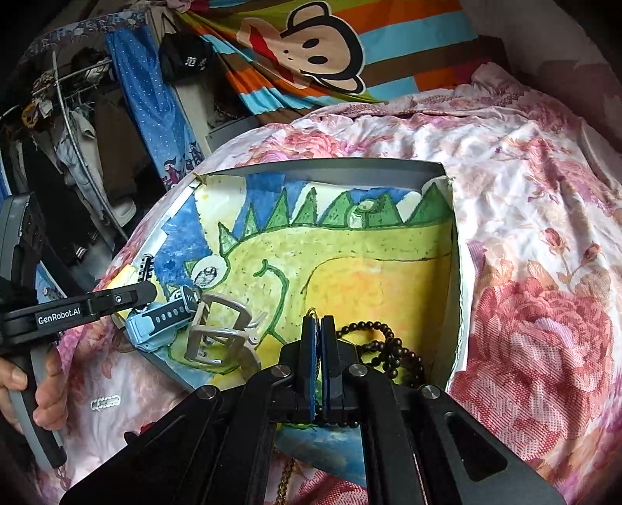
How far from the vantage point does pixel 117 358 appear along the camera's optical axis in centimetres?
19.2

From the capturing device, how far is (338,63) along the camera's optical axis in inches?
38.17

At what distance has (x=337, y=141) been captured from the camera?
1.681 ft

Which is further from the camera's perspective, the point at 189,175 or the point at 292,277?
the point at 189,175

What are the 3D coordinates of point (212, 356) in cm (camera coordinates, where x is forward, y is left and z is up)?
(17.6, 8.3, -7.8)

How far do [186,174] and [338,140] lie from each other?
2.772ft

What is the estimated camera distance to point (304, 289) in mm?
193

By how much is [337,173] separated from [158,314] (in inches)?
8.86

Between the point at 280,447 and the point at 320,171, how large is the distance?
258 millimetres

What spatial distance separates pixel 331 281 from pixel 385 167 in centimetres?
13.2

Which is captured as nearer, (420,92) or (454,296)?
(454,296)

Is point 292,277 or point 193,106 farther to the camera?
point 193,106

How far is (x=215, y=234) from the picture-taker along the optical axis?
277 millimetres

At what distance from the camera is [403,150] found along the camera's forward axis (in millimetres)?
409

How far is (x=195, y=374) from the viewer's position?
0.507 feet

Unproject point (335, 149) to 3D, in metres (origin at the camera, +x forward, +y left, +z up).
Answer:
(0.486, -0.051, 0.250)

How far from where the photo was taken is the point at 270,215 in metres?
0.263

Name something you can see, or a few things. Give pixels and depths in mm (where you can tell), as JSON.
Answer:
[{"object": "dark bead string", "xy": [393, 352]}, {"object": "striped monkey blanket", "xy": [311, 47]}, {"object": "clothes rack", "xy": [78, 117]}, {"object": "blue watch", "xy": [163, 321], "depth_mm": 161}]
